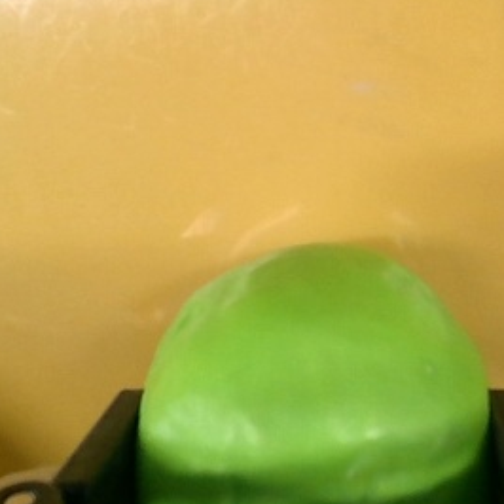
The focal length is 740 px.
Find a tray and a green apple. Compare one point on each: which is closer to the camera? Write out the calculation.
Tray: at (126, 6), depth: about 17.9 cm
Green apple: at (315, 406), depth: about 12.8 cm
Comparison: 12.8 < 17.9
Closer: green apple
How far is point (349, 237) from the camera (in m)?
0.19
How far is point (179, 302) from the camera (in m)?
0.19
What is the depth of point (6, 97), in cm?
18.2
